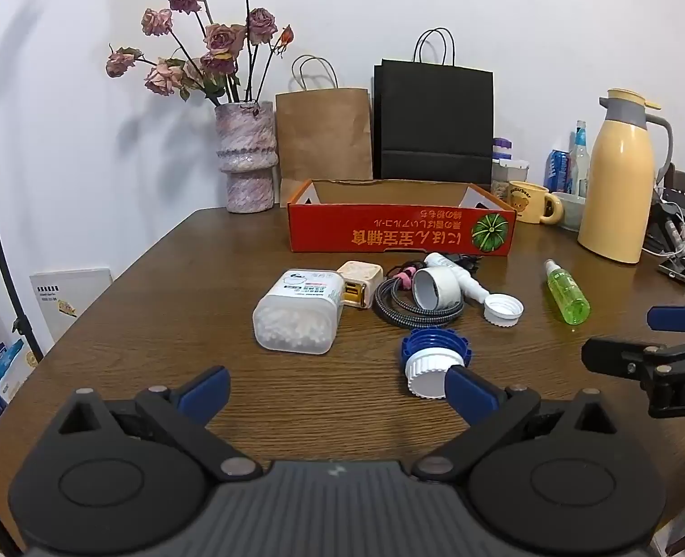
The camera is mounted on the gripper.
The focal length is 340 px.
[request] how far between pixel <519, 331> and pixel <424, 363>
Use m. A rough figure will do.
[reply] 0.15 meters or so.
[request] Check: pixel <190, 366> nearer than 0.1 meters to camera?
[reply] Nope
[request] Find the distance between pixel <519, 331> and the camera. Use m. A rough figure will do.
[reply] 0.30 meters.
[request] How far does the camera sit from pixel <129, 412>? Use m. A rough figure will do.
[reply] It's 0.07 meters away.
[request] Give the depth of pixel <397, 136> relative to the camera. Use m. A rough figure will do.
[reply] I'd say 0.65 meters.
[request] I want to know how far pixel <352, 61> is from the camera. Use m. A rough figure will do.
[reply] About 0.67 meters.
[request] What is the true 3D distance from pixel <352, 61> to pixel <397, 136>? Use m. A rough figure will do.
[reply] It's about 0.23 meters.
